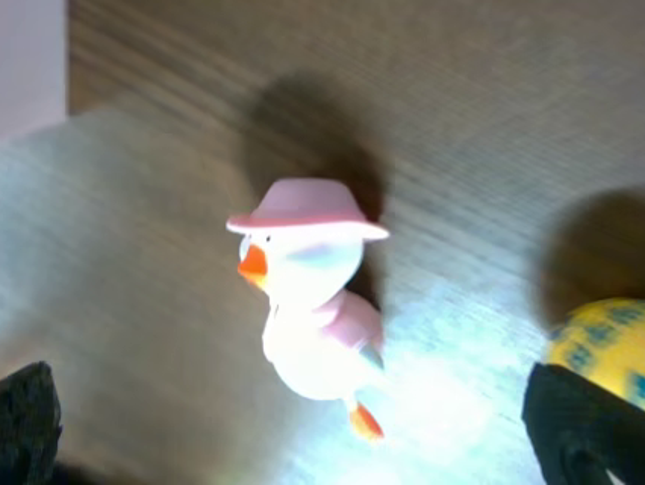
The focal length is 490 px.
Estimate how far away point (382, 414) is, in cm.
28.0
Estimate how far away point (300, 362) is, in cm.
20.9
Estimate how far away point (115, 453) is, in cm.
35.7
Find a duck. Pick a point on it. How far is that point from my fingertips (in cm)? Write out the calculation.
Where the fingertips would meet: pixel (292, 391), depth ≈ 9.5 cm
Duck: pixel (306, 232), depth ≈ 18.9 cm
Forward = object depth − fingertip depth = 18.9 − 9.5 = 9.4 cm
Right of the fingertips ≈ 0.5 cm
Down from the fingertips ≈ -2.6 cm
Straight-line distance = √(forward² + right² + down²) = √(9.4² + 0.5² + (-2.6)²) = 9.8 cm
